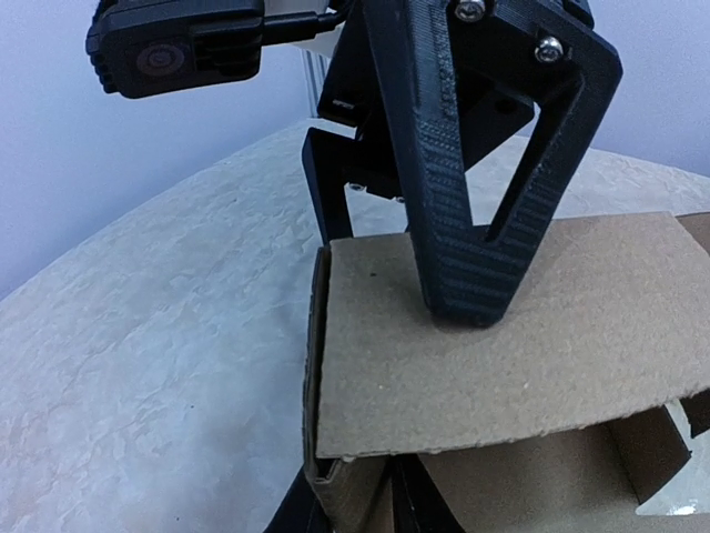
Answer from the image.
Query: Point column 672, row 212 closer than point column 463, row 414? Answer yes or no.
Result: no
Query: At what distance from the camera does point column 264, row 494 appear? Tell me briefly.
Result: About 141 mm.
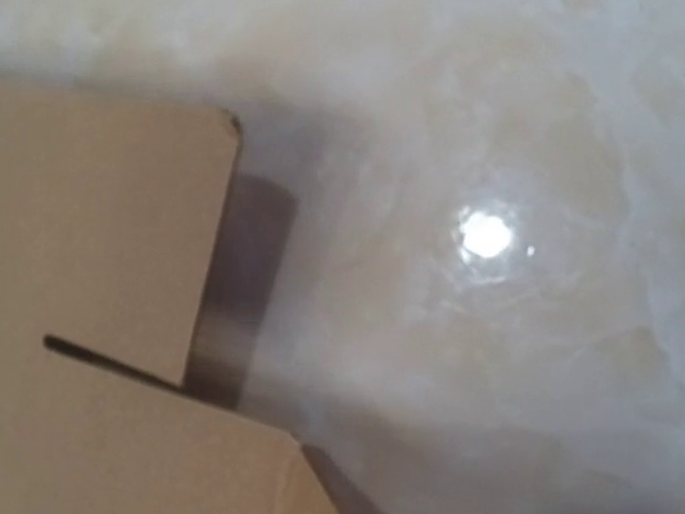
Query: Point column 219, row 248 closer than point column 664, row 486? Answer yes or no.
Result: no
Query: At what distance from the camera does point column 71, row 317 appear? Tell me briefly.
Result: About 171 mm.
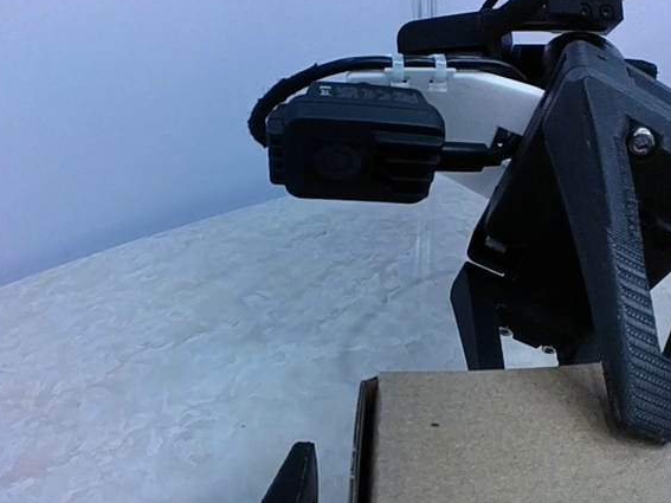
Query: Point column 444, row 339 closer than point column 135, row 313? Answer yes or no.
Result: yes
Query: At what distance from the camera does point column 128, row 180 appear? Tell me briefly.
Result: About 422 mm.
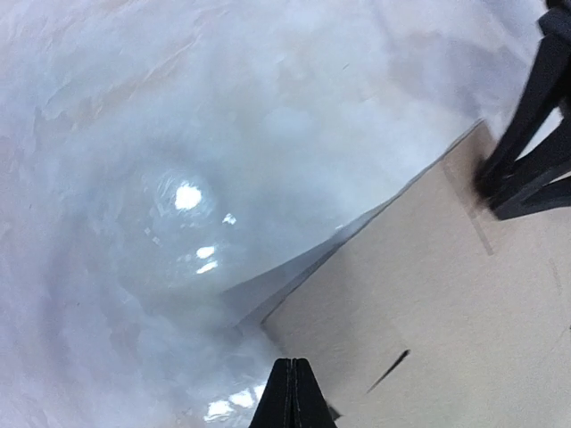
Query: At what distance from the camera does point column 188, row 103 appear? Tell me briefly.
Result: About 115 mm.
